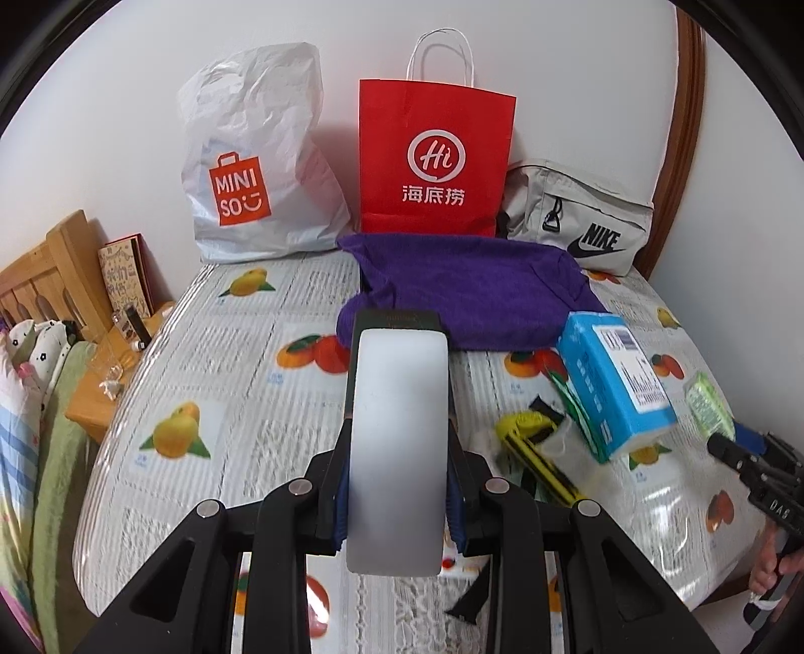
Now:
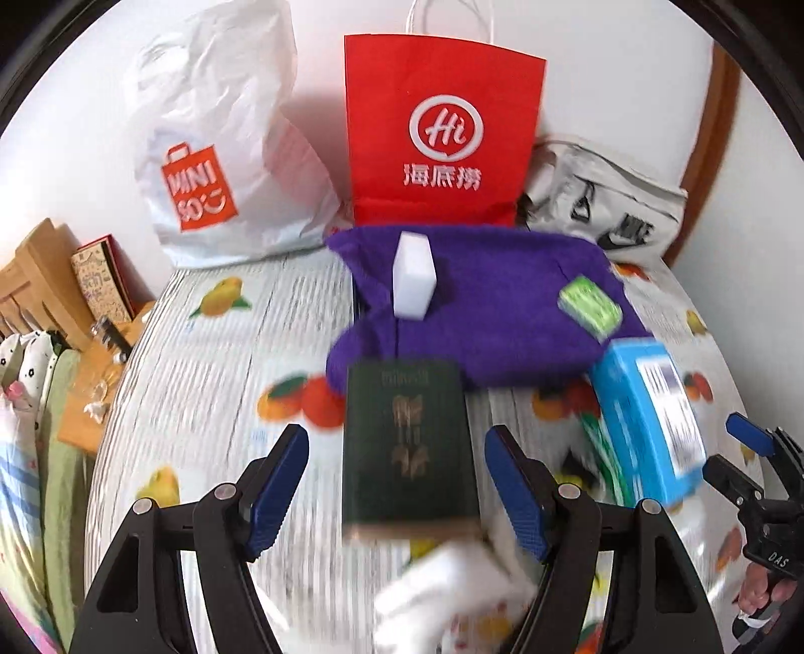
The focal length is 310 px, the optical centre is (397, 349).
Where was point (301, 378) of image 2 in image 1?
[315, 336]
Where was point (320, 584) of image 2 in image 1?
hidden
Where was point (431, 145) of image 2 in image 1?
[424, 169]
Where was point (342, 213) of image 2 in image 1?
[351, 225]
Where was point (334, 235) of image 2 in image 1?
[346, 238]
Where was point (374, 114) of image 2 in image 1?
[380, 144]
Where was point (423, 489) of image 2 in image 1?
hidden
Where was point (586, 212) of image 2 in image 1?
[556, 223]
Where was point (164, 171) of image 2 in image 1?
[212, 174]
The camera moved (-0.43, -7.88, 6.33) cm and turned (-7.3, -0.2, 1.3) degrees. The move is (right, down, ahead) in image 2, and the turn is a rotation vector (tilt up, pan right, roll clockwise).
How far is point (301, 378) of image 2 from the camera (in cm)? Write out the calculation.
In image 1: (315, 336)
Lens distortion: small
With the camera's turn undone = (315, 336) rotated by (7.3, 0.2, -1.3) degrees = (314, 298)
Disparity in y = 298 - 378 = -80 px
Pixels from centre = 298 - 349 = -51 px
Depth = (focal length · move down - pixels from centre · move ahead) / disparity = (310 · (-7.88) - (-51) · 6.33) / (-80) = (-2442.8 - (-322.83)) / (-80) = -2119.97 / (-80) = 26.5 cm
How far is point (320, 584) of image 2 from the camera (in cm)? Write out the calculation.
In image 1: hidden, so can't triangulate
Depth ≈ 16.7 cm
